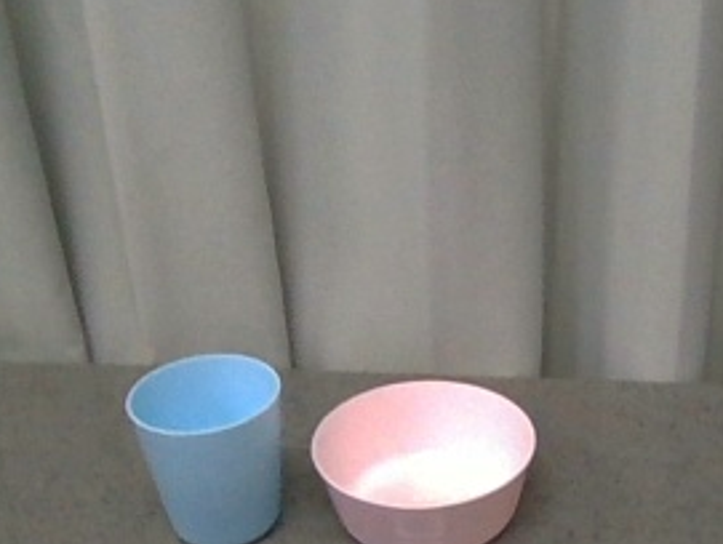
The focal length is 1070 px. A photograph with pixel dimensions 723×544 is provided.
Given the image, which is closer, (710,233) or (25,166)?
(710,233)

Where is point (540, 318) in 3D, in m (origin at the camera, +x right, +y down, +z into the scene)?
(0.121, 0.032, 0.713)

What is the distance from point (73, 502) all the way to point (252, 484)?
0.128m

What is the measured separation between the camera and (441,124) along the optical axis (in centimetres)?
63.7

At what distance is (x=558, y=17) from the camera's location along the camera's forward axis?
637mm

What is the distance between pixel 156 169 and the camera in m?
0.681

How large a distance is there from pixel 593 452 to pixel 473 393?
82mm

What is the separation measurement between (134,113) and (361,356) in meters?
0.215

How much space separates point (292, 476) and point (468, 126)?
23.1 centimetres

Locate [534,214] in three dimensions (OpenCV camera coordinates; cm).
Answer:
(11.2, -3.6, 68.1)

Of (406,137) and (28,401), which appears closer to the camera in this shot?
(406,137)

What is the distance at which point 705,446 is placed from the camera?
616 millimetres

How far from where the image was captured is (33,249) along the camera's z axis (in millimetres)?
737

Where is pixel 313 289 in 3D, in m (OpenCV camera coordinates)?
(-0.031, 0.013, 0.732)

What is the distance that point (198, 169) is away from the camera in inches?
26.72

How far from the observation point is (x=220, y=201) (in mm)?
689

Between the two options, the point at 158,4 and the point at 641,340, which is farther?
the point at 641,340

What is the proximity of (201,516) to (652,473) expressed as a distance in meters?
0.254

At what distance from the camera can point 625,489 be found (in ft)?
1.911

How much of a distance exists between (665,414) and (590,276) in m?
0.106

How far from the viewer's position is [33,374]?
755 millimetres
